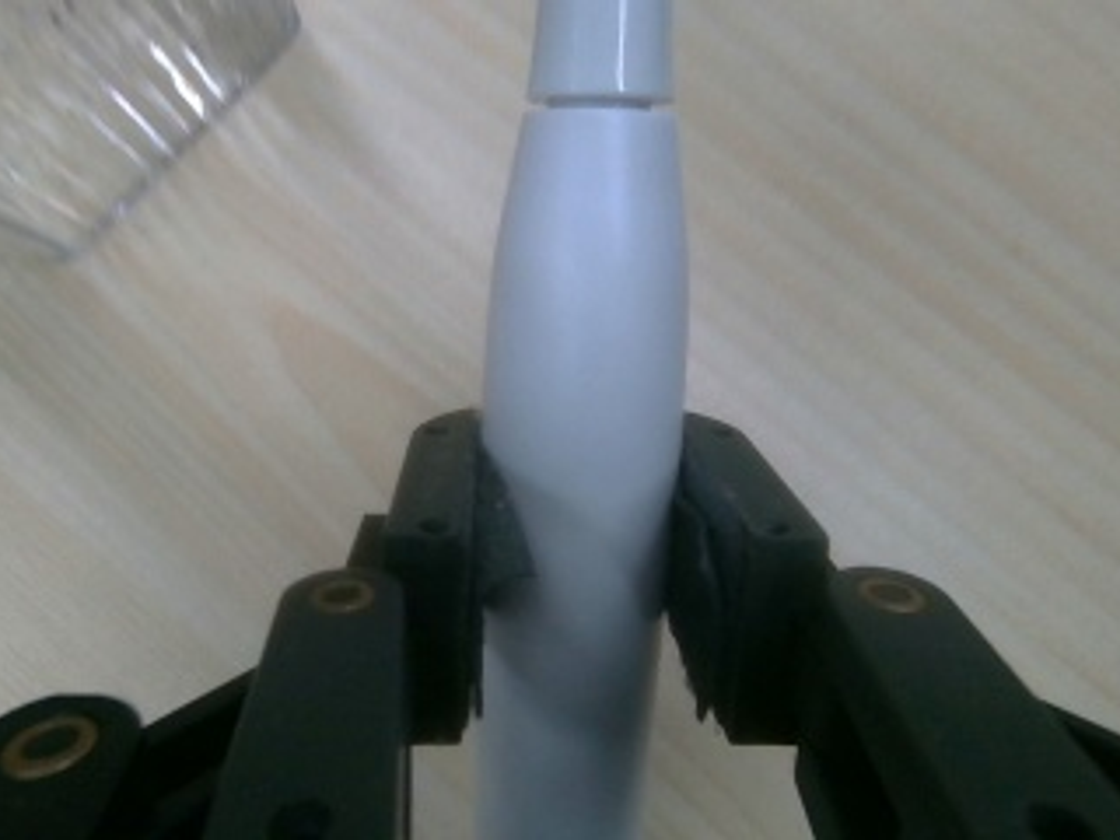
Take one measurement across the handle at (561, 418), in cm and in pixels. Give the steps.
Actual span: about 2.3 cm
Endpoints: (486, 415), (682, 425)
Span in the image = sqrt((682 - 486)^2 + (425 - 415)^2) = 196 px
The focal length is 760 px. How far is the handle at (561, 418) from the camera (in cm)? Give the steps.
Depth = focal length * actual span / span in the image = 760 * 2.3 / 196 = 8.9 cm
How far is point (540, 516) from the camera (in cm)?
8.7
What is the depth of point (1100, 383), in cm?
16.7
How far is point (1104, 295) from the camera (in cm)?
16.8
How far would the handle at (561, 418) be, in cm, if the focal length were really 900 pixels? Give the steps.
Depth = focal length * actual span / span in the image = 900 * 2.3 / 196 = 10.6 cm
